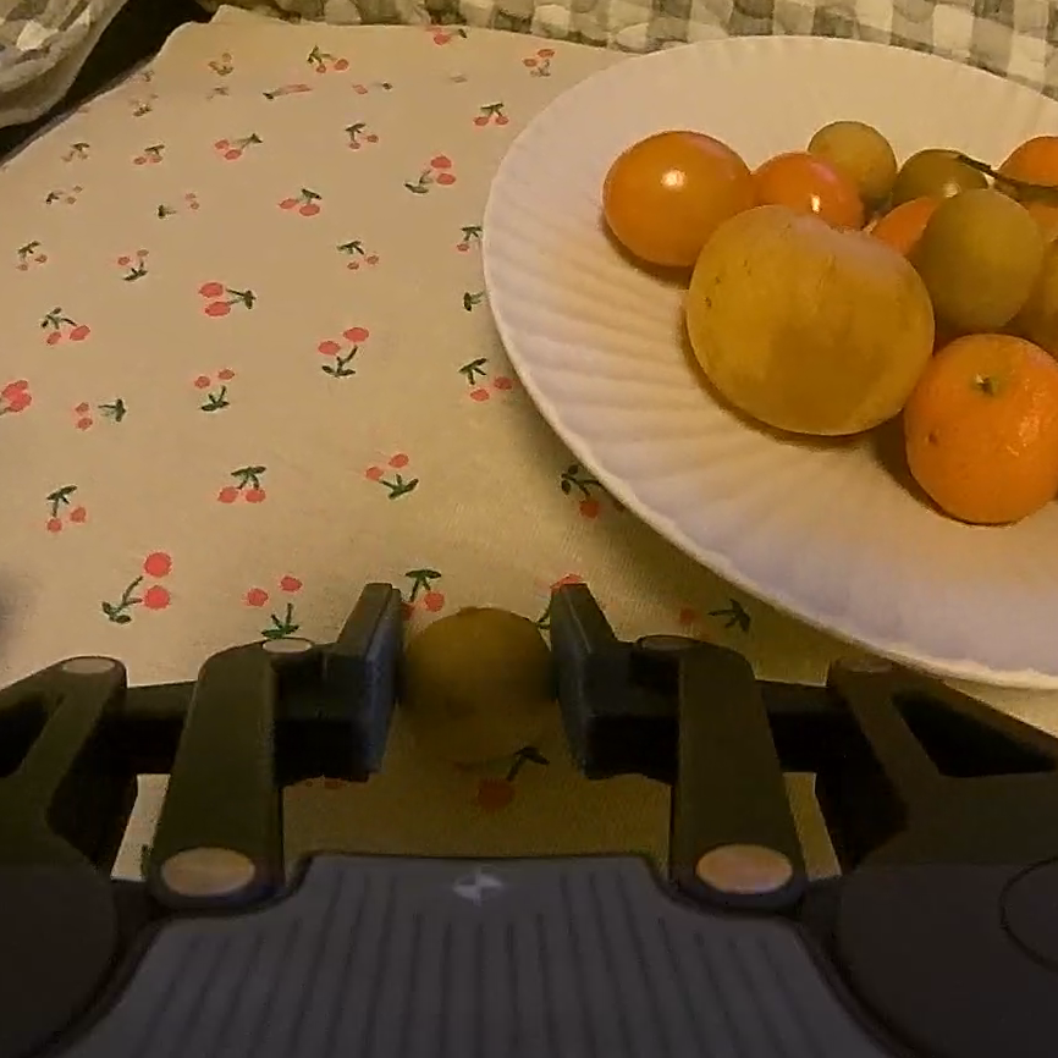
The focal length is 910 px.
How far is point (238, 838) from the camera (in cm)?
6.0
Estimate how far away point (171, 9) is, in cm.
36.1
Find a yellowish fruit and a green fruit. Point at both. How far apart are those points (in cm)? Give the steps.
Yellowish fruit: pixel (810, 323), depth: about 15.6 cm
Green fruit: pixel (980, 251), depth: about 15.6 cm
Offset in the image plane: about 4.1 cm
Depth offset = 15.6 - 15.6 = 0.0 cm
Distance = sqrt(offset in the image plane^2 + depth offset^2) = sqrt(4.1^2 + 0.0^2) = 4.1 cm
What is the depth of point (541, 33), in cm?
33.1
